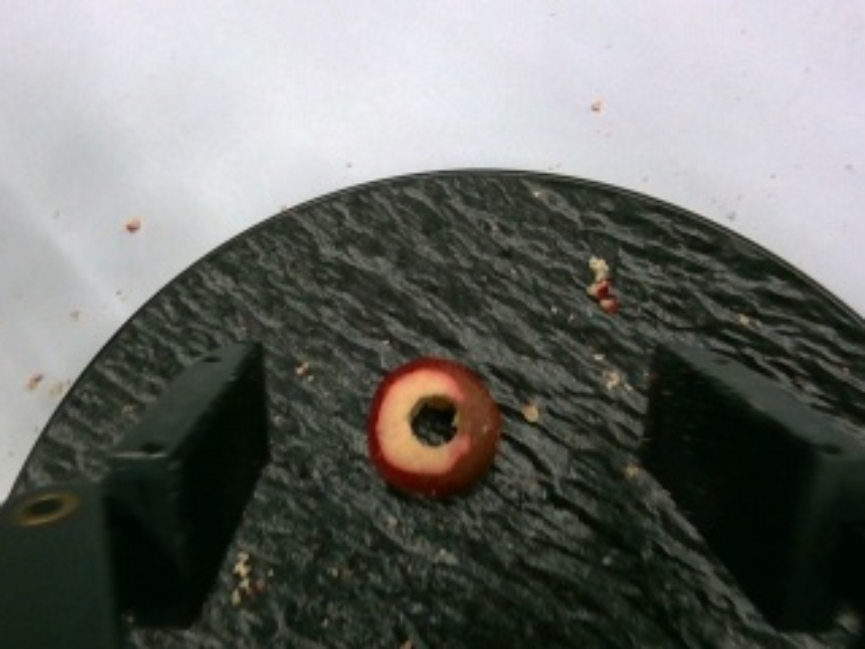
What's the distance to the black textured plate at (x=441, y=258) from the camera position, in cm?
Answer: 14.3
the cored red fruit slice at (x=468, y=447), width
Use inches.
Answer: 1.1
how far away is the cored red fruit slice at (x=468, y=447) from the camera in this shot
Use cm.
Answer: 11.9
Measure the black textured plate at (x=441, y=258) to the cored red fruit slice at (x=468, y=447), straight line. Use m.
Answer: 0.048
